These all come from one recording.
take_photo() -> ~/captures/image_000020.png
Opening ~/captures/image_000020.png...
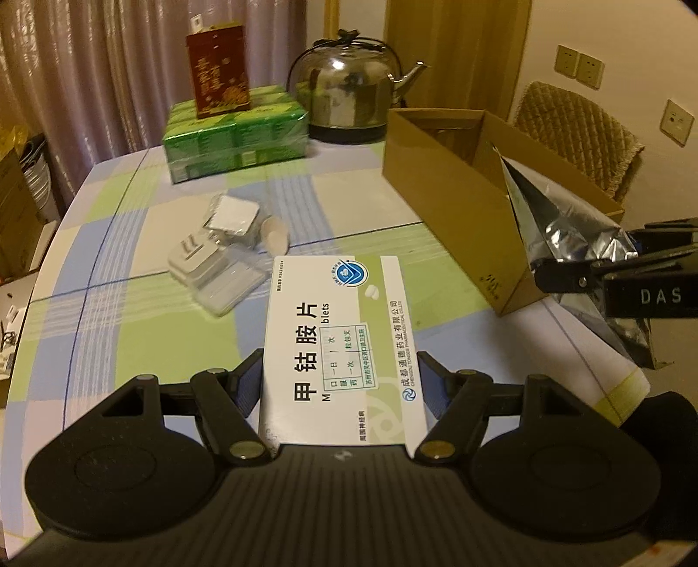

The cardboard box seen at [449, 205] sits 15.3 inches from the camera.
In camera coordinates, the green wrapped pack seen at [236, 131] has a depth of 19.6 inches.
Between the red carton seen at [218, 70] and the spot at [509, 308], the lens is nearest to the spot at [509, 308].
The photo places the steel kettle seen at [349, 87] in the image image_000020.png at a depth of 22.7 inches.
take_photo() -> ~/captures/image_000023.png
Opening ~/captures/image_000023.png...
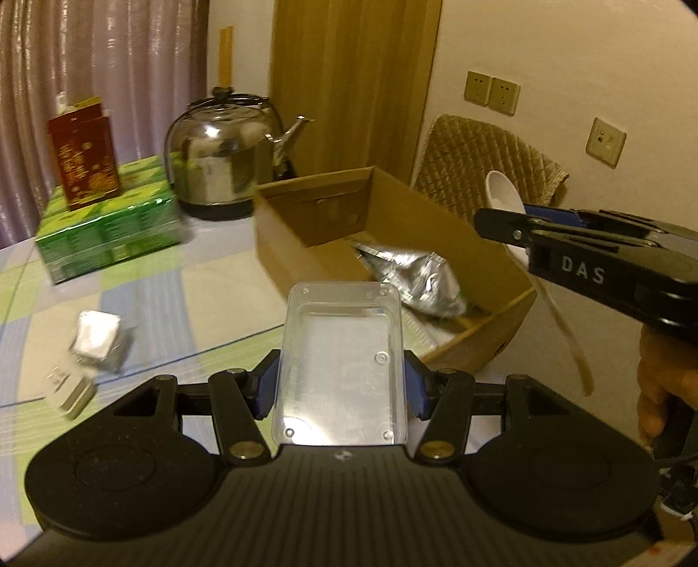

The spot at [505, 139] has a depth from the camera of 26.0 inches.
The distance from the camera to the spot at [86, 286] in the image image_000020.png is 13.8 inches.
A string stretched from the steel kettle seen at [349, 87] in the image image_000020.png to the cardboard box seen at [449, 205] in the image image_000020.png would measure 14.5 inches.
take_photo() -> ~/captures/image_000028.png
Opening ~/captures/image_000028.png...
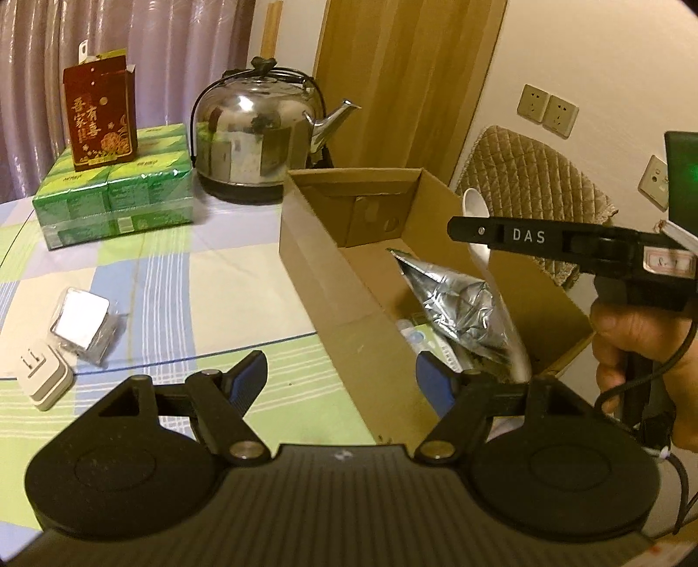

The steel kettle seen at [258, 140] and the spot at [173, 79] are 38.8 inches apart.
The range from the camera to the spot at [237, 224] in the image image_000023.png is 22.8 inches.
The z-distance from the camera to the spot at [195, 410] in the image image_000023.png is 3.6 inches.
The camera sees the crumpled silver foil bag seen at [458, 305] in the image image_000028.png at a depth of 11.9 inches.
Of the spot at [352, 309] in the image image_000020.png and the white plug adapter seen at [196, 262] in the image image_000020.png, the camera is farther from the white plug adapter seen at [196, 262] in the image image_000020.png.
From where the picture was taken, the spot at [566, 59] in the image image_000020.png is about 23.7 inches away.
